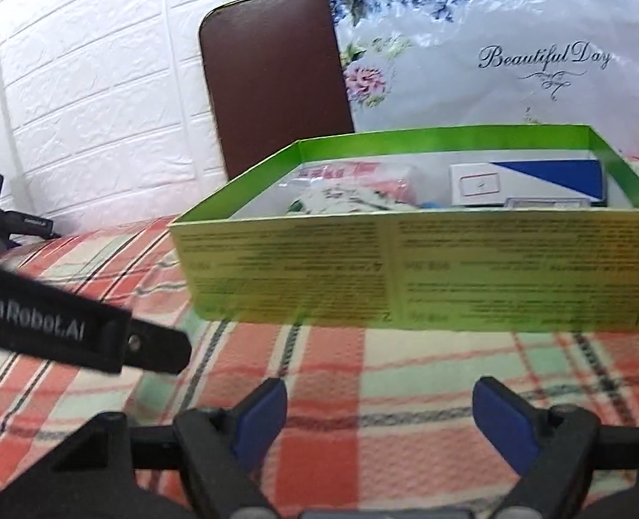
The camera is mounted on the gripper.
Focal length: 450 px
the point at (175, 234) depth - 26.5 cm
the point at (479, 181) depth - 31.4 cm
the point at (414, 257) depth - 21.6 cm
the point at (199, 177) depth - 58.6 cm
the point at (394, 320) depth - 23.8 cm
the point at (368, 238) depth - 22.0 cm
